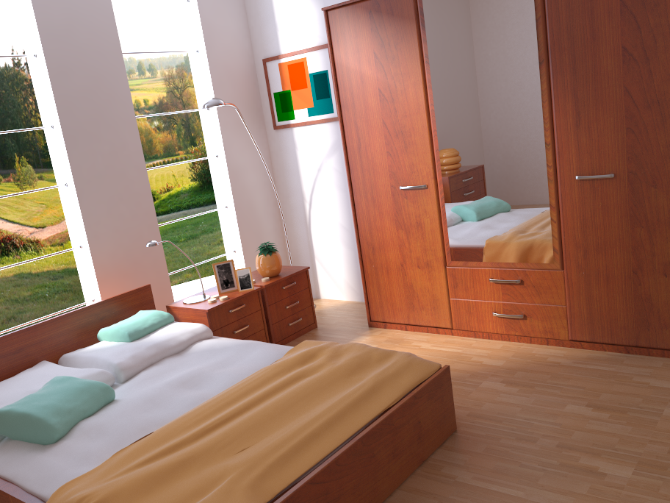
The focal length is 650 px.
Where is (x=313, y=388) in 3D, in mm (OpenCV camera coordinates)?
(-86, 546, 2588)

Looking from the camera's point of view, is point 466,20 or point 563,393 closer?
point 563,393

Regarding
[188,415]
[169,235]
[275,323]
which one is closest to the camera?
[188,415]

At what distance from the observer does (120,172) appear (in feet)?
13.1

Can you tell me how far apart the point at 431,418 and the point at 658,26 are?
1.95m

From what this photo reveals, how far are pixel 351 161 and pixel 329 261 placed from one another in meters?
1.13

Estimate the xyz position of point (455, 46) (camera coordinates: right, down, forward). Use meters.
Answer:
(0.63, -1.07, 3.42)

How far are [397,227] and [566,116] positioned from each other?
1.18m

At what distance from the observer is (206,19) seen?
4526 millimetres

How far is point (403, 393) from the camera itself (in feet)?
8.21

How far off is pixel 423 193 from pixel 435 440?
1582mm

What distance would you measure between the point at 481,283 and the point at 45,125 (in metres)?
2.68

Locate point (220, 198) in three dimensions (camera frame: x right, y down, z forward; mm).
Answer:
(-851, -388, 4824)

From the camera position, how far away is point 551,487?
89.8 inches

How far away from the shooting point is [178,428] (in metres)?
2.40

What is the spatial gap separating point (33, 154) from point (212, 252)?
6.23 ft

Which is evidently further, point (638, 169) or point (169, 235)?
point (169, 235)

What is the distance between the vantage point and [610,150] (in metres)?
3.08

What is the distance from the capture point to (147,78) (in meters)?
6.15

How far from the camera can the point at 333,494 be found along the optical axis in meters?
2.11

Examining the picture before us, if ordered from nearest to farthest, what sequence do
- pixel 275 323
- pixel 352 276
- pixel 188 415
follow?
pixel 188 415, pixel 275 323, pixel 352 276

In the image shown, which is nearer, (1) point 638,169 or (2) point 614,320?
(1) point 638,169

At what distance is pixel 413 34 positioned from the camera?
3.55 m
